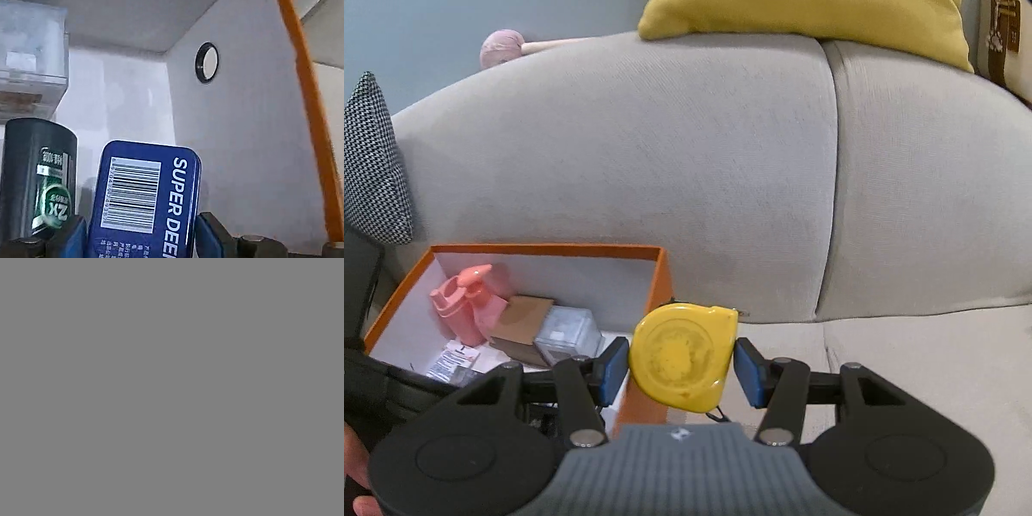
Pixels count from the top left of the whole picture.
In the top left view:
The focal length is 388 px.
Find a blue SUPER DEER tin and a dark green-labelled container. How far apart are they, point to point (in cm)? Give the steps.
Blue SUPER DEER tin: at (143, 230), depth ≈ 12.6 cm
Dark green-labelled container: at (38, 178), depth ≈ 15.4 cm
Gap across the image ≈ 4.6 cm
Depth gap = 15.4 − 12.6 = 2.8 cm
Total distance = √(gap across the image² + depth gap²) = √(4.6² + 2.8²) = 5.4 cm
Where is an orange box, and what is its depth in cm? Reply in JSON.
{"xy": [294, 42], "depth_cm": 14.8}
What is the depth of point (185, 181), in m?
0.133
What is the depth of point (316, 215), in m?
0.131
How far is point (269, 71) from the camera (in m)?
0.161
